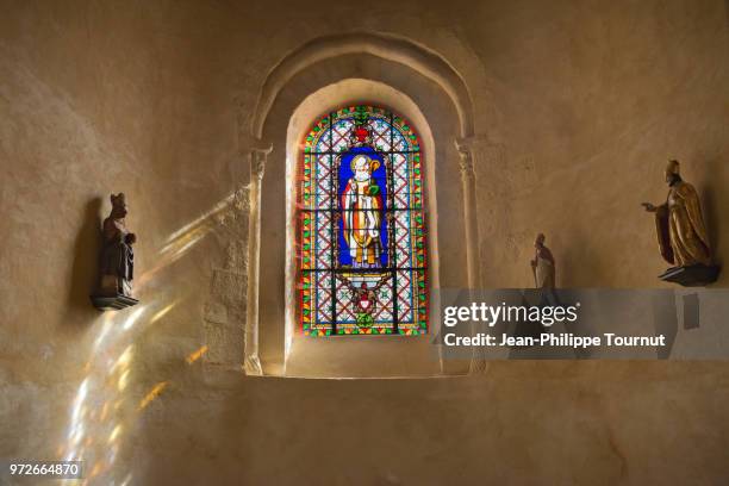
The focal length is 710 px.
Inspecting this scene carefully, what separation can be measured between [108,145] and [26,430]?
2.11 metres

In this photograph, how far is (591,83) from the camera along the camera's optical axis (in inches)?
229

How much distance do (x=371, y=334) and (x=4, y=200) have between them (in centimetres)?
359

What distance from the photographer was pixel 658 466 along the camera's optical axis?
15.6 ft

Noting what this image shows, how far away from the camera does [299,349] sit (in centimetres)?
652

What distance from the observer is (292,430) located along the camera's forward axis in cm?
570

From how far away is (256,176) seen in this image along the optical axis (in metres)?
6.55

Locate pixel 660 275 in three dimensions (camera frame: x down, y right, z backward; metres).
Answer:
(0.21, 1.90, -4.57)

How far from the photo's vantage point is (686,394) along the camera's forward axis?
4.56 metres

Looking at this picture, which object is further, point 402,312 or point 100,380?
point 402,312

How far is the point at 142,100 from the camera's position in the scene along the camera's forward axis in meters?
5.81

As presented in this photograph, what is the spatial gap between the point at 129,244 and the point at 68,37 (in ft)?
4.71

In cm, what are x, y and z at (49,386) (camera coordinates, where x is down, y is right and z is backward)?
(88, -193, -436)

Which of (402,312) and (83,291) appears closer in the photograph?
(83,291)

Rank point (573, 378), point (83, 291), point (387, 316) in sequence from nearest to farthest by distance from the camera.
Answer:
point (83, 291), point (573, 378), point (387, 316)

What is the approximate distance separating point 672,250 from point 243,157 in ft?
12.4

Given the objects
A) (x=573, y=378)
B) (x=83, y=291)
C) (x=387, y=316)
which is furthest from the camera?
(x=387, y=316)

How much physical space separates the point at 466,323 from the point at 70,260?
132 inches

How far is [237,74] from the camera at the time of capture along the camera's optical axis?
6707 millimetres

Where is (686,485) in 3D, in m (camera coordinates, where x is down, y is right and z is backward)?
(1.53, 2.03, -4.49)

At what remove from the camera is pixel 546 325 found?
579cm

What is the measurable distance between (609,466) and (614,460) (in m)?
0.06

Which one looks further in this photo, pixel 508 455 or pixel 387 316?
pixel 387 316
